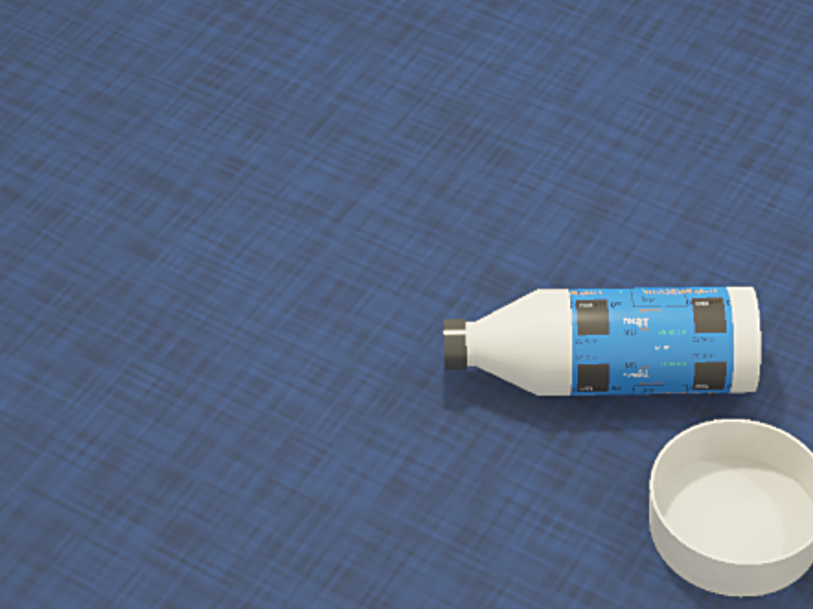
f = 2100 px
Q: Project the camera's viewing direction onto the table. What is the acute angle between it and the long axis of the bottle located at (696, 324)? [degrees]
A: 89°
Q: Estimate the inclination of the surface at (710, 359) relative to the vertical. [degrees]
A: 27°
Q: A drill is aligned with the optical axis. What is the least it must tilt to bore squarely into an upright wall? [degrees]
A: 48°
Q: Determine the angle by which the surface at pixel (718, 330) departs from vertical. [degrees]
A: 59°
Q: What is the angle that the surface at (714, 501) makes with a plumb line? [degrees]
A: 90°
